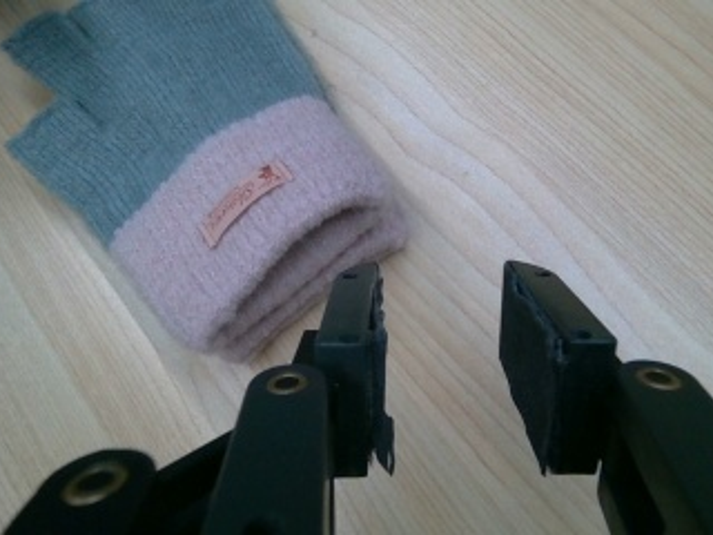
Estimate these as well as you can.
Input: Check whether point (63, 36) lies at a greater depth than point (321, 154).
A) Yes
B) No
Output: A) Yes
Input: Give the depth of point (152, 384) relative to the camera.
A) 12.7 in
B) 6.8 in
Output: B) 6.8 in
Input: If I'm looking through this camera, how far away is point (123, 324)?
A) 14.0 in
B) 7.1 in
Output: B) 7.1 in
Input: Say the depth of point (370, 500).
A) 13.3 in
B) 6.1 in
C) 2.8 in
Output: B) 6.1 in
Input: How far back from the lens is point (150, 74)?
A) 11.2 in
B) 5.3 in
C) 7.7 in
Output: C) 7.7 in
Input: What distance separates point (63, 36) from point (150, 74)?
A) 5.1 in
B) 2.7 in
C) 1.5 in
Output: C) 1.5 in
